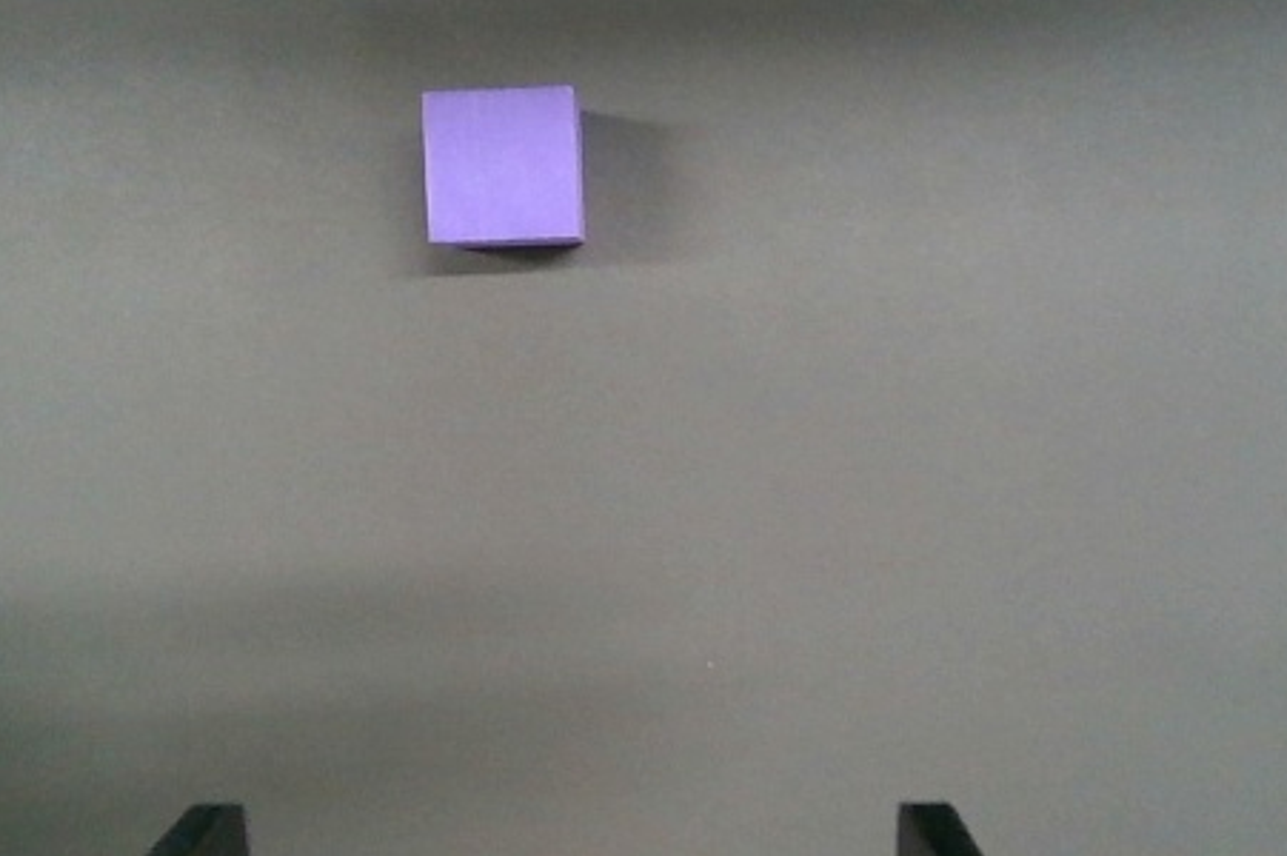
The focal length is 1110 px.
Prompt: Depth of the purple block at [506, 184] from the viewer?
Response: Around 443 millimetres

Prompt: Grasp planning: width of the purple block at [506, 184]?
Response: Around 61 millimetres

